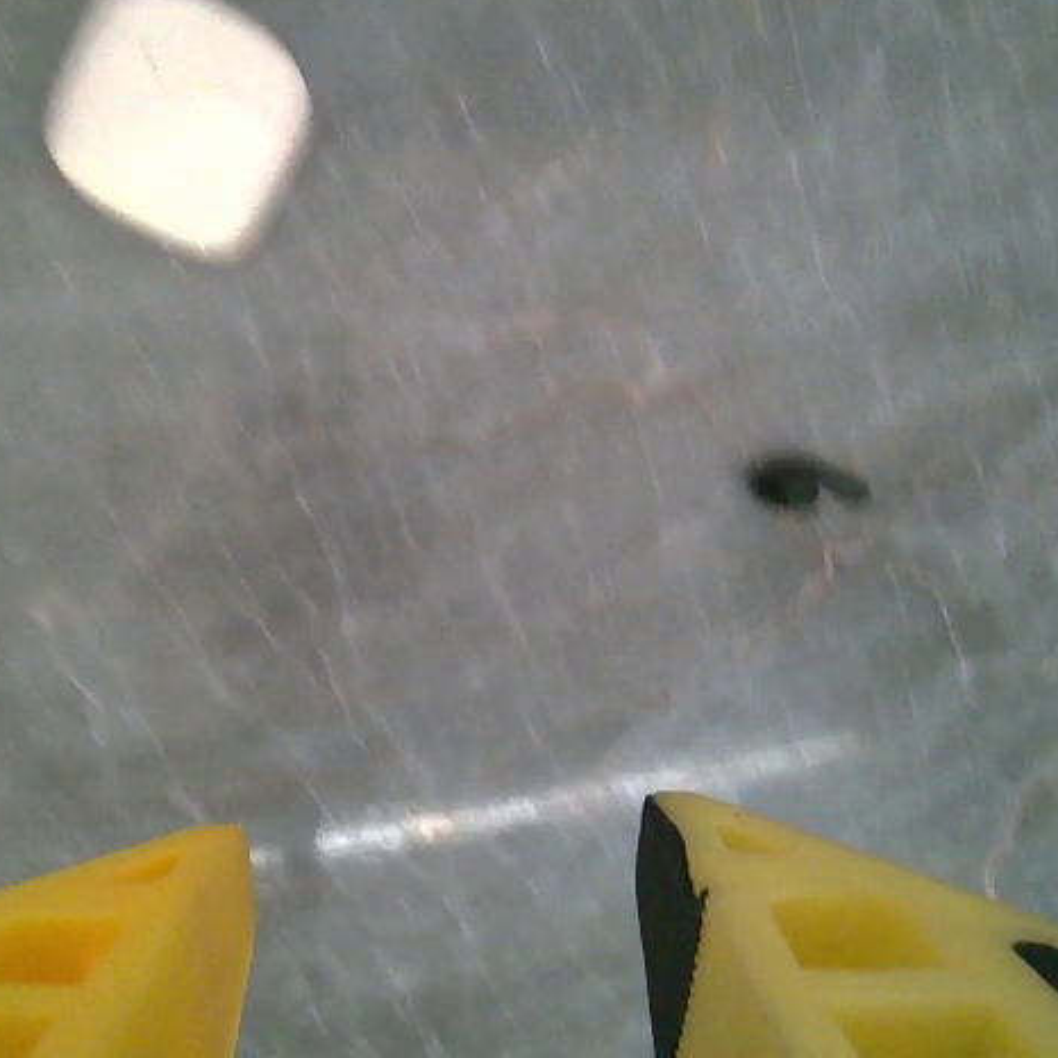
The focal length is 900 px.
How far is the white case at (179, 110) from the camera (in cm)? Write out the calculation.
True span ≈ 4.7 cm
Opposite edges: (120, 219), (235, 10)
Span in the image = sqrt((235 - 120)^2 + (219 - 10)^2) = 239 px
Depth = focal length * true span / span in the image = 900 * 4.7 / 239 = 17.7 cm
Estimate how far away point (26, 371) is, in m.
0.19
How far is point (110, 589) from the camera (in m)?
0.20
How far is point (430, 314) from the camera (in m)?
0.20
